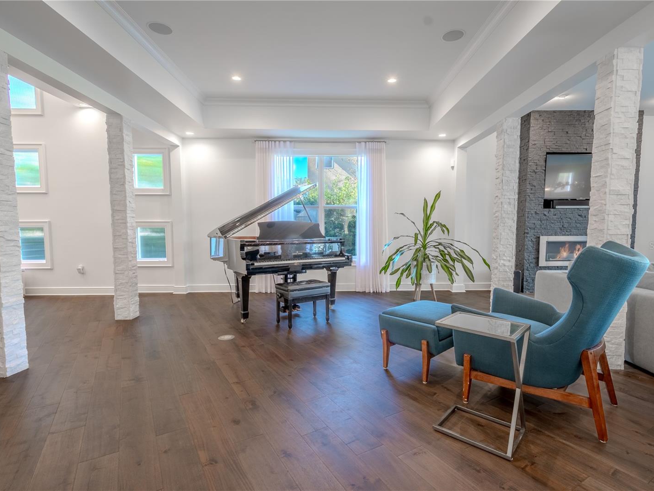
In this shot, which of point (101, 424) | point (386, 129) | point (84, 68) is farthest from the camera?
point (386, 129)

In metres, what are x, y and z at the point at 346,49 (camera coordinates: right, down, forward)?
(0.21, -2.15, 3.59)

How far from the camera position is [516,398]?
1.87m

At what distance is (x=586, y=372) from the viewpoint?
1929 millimetres

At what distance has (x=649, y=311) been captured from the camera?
265cm

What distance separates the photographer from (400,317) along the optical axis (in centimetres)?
280

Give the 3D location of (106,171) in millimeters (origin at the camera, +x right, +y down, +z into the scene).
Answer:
(-3849, -1284, 5599)

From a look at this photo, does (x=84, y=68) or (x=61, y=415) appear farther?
(x=84, y=68)

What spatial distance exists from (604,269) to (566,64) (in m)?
2.43

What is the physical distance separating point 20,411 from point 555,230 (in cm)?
739

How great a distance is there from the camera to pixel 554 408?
2250 millimetres

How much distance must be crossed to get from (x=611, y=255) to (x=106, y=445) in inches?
119

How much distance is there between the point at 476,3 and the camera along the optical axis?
111 inches

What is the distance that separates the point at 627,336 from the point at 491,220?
3564mm

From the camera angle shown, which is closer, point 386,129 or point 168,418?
point 168,418

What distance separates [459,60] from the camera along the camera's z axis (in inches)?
152

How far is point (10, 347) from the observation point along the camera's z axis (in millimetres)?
2692

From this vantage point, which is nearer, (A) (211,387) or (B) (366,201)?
(A) (211,387)

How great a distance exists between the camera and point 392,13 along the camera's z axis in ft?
9.68

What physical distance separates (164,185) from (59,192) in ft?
5.66

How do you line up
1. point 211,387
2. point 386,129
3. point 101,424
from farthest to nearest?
point 386,129
point 211,387
point 101,424

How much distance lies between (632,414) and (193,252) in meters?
5.93

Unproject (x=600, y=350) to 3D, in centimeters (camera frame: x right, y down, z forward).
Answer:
(168, 65, 203)
